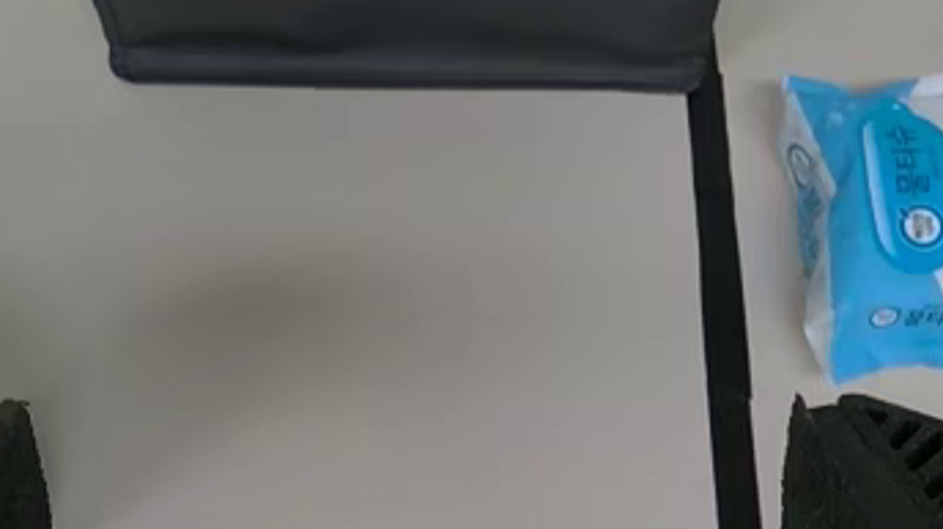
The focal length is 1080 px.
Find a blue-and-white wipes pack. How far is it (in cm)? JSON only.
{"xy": [914, 286], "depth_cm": 44.2}
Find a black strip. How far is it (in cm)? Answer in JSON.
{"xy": [714, 182], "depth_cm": 51.7}
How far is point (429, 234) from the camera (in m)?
0.501
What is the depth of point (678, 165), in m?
0.520
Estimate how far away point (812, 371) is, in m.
0.476
